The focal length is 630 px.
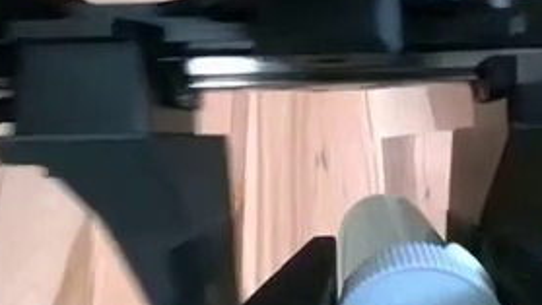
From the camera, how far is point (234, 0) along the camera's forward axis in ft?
0.350

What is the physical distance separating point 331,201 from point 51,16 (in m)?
0.284

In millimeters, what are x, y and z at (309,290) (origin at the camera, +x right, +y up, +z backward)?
(5, -18, -83)

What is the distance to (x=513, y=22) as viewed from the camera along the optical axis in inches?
4.70

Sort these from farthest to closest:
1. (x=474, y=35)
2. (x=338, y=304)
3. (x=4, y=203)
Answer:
(x=4, y=203), (x=474, y=35), (x=338, y=304)

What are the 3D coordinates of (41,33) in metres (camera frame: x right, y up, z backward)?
(-0.036, 0.019, -0.106)

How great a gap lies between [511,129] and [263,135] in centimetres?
30.3

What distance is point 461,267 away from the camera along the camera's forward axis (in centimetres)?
8.4

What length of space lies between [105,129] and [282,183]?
11.17 inches

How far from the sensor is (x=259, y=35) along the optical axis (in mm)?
108

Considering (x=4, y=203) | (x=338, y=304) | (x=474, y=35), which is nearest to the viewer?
(x=338, y=304)

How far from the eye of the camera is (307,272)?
89 mm

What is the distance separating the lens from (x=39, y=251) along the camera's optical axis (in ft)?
1.390

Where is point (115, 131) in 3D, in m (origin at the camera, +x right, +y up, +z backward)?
(-0.026, 0.004, -0.113)

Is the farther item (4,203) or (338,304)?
(4,203)

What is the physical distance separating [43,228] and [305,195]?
6.93 inches

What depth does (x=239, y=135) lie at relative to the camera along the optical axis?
41.9cm

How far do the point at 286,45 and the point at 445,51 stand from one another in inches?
1.41

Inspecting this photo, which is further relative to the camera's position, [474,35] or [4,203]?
[4,203]

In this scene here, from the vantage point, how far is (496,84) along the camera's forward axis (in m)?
0.119

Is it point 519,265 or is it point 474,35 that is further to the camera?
point 474,35

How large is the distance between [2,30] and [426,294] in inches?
3.05

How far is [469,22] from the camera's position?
0.120 m
